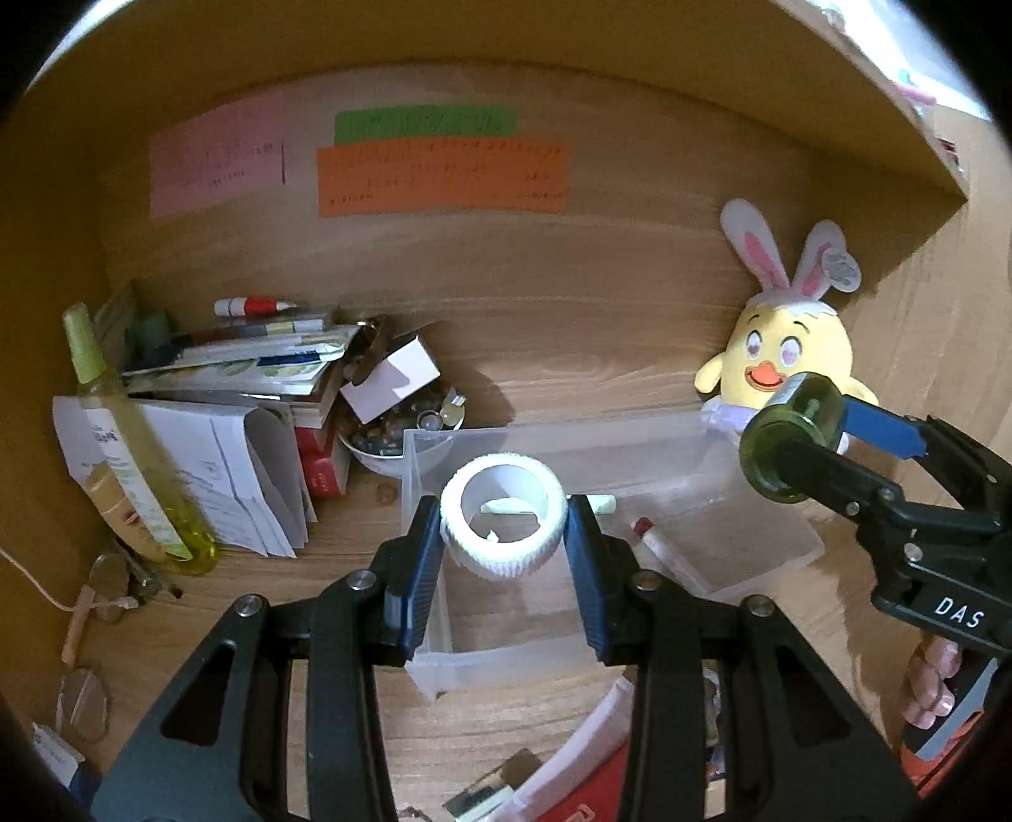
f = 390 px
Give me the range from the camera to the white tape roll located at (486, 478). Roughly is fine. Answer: Its depth is about 0.12 meters.
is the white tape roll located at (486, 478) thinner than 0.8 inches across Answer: no
